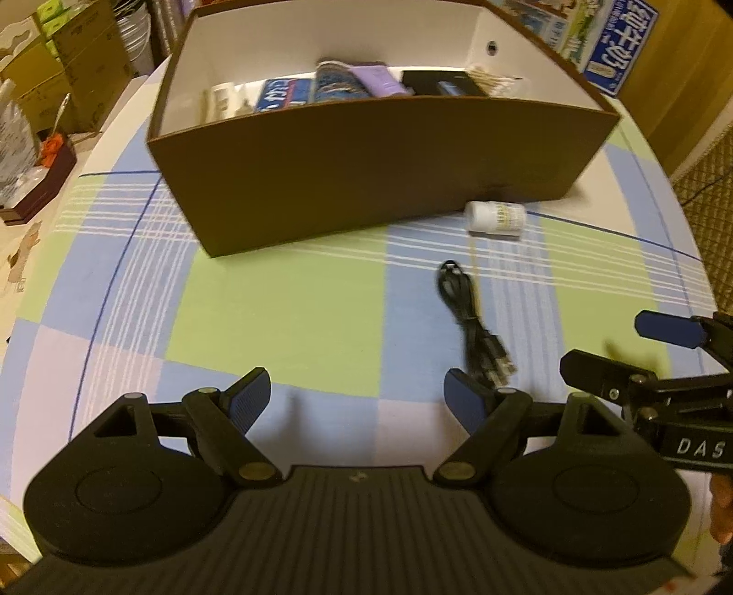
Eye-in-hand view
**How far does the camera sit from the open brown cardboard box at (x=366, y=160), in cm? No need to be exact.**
The depth is 20 cm.

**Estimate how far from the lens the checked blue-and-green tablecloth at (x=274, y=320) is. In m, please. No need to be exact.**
Looks like 0.23 m.

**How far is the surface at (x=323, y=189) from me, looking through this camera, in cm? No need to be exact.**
The depth is 21 cm.

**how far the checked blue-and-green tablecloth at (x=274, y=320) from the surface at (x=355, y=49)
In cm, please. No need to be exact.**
Straight line: 33 cm.

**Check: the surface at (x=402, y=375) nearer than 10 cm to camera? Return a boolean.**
false

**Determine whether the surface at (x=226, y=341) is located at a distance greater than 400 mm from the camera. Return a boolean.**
false

